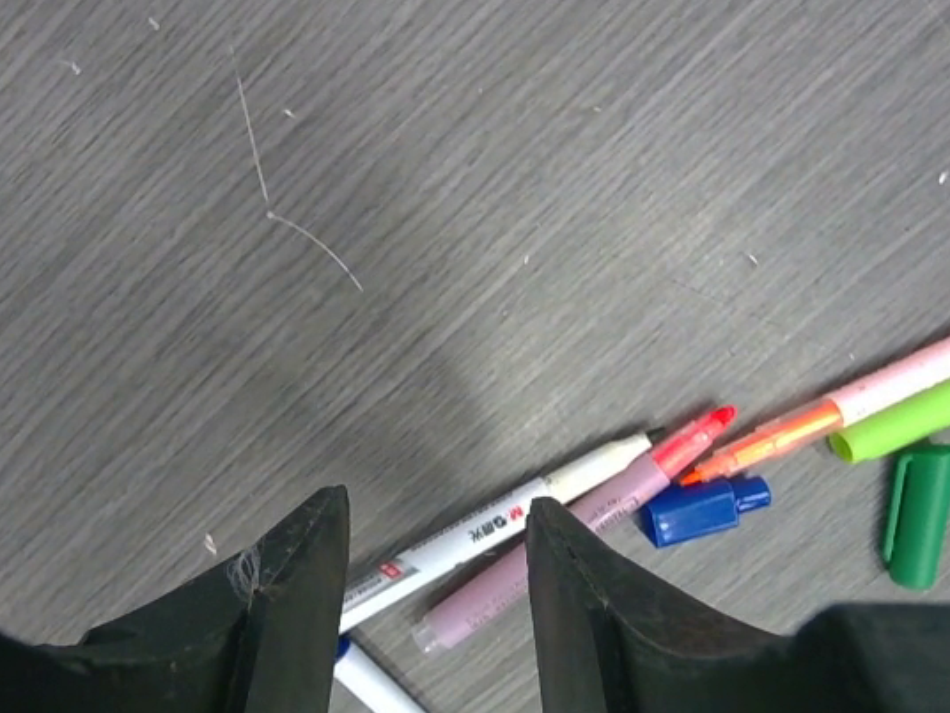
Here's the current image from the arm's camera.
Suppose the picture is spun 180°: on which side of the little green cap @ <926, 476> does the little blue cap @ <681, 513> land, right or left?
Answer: right
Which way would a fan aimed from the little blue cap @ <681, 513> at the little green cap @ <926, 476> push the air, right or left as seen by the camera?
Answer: right
